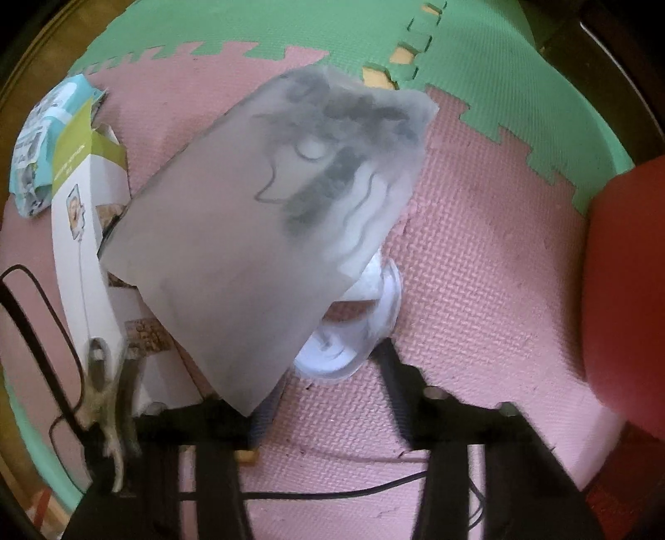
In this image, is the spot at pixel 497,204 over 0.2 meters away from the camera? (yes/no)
No.
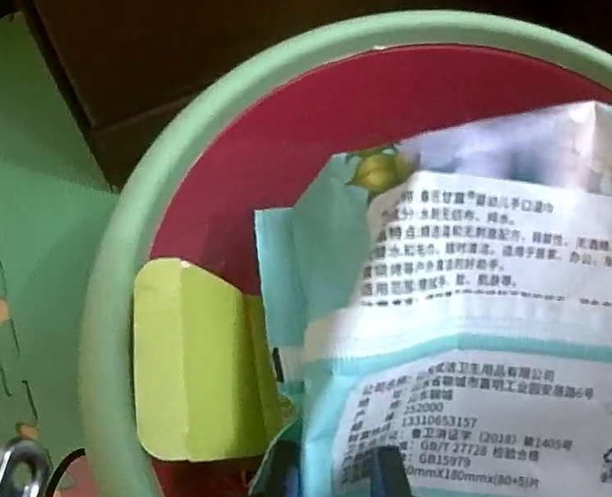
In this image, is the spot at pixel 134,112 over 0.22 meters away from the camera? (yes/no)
Yes.
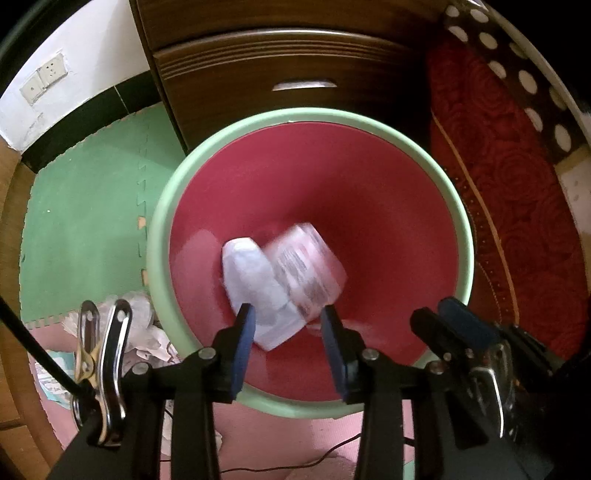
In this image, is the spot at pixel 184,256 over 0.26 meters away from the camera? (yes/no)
No.
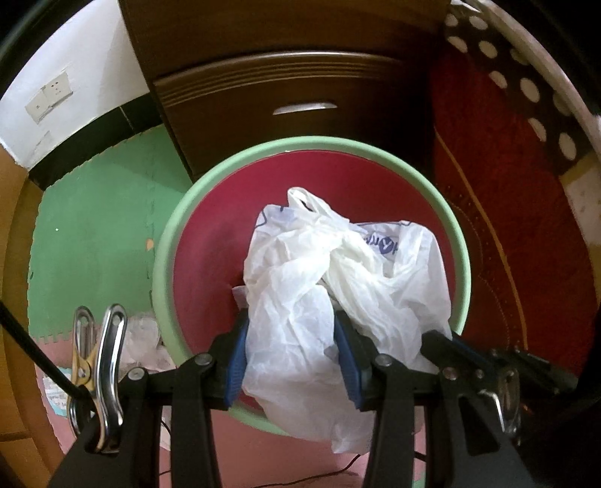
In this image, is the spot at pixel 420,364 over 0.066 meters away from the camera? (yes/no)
Yes.
